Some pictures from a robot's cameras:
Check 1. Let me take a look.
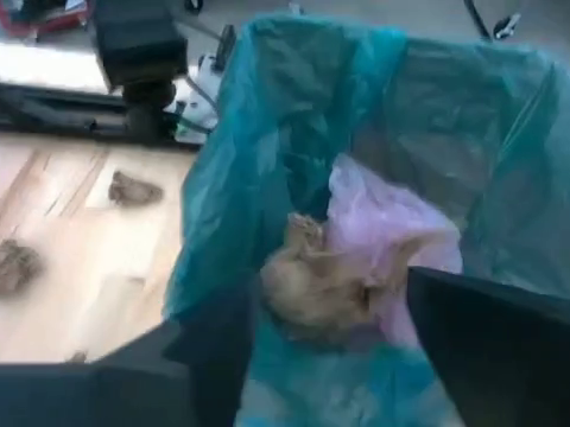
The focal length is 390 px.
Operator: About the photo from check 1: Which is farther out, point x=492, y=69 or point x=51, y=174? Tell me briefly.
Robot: My answer is point x=51, y=174.
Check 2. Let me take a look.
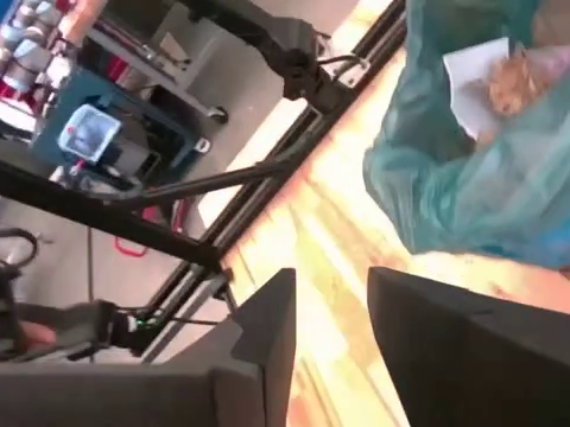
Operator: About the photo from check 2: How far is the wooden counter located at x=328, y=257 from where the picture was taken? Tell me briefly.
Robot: 56.4cm.
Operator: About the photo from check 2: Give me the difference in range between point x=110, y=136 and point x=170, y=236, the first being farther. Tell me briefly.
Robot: Around 165.4cm, I think.
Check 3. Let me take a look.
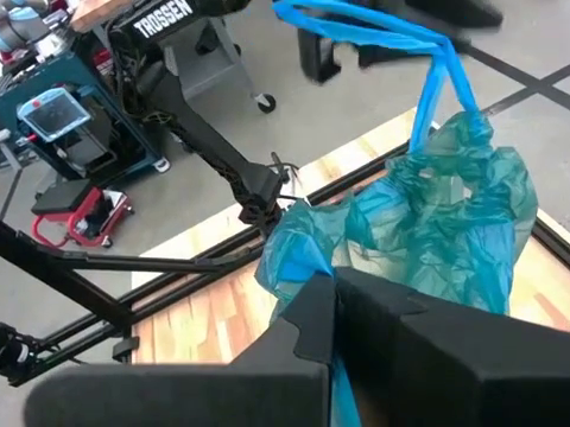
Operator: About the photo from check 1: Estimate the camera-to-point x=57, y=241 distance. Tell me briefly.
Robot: Its depth is about 38.8cm.
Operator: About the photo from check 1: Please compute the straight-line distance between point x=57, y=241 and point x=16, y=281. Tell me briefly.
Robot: 5.5cm or so.
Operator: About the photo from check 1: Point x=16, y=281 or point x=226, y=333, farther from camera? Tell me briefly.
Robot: That's point x=16, y=281.
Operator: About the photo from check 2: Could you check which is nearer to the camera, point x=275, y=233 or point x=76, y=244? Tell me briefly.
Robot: Point x=275, y=233 is closer.
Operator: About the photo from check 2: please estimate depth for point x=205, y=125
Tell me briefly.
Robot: Approximately 277.8cm.
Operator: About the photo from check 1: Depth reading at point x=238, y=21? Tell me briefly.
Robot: Depth: 223.3cm.
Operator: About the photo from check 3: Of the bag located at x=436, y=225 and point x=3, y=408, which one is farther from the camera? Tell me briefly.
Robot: Point x=3, y=408 is more distant.
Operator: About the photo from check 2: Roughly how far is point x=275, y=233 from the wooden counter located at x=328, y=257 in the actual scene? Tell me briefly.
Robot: I get 13.0cm.
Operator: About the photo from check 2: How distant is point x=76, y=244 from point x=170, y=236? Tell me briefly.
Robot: My estimate is 351.2cm.
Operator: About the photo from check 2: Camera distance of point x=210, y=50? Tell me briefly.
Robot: Estimated at 247.4cm.
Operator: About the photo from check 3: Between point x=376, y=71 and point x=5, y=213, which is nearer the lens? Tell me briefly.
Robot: The nearer one is point x=376, y=71.
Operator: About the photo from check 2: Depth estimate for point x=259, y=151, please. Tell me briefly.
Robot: About 78.6cm from the camera.
